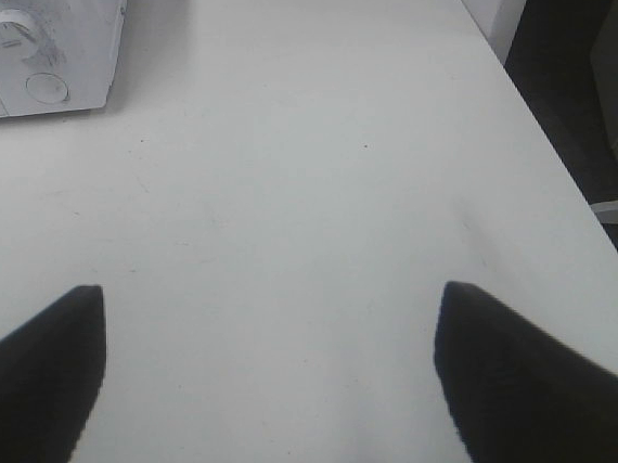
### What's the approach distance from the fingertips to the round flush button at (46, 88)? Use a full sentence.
The approach-axis offset between the TCP and the round flush button at (46, 88) is 39.6 cm.

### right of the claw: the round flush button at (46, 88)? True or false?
false

